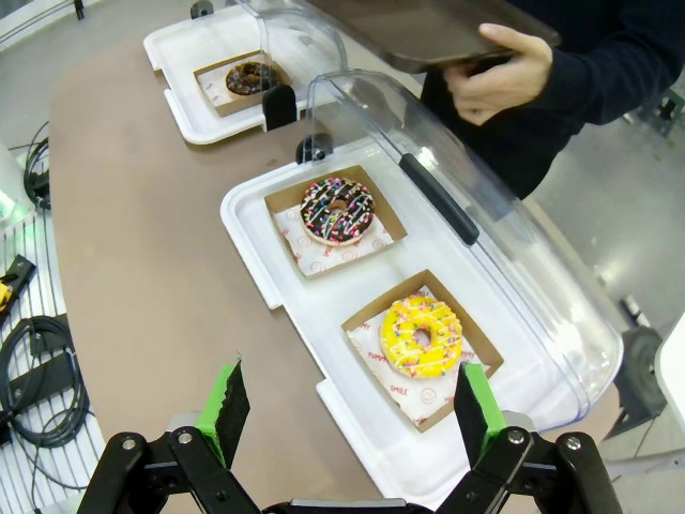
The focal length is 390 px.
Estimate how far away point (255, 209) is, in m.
0.498
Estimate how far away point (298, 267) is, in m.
0.445
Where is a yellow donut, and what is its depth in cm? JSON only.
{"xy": [412, 315], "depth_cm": 41.9}
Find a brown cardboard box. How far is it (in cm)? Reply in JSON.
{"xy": [478, 342], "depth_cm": 42.0}
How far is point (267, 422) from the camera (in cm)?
38.9
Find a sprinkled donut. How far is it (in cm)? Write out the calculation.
Position in the image: (336, 208)
Edges: (301, 212), (374, 212)
Apparent size = 374 − 301 = 73 px
Actual size ≈ 9.0 cm
Distance from the camera = focal length × actual size ÷ apparent size = 390 × 9.0 ÷ 73 = 48.1 cm
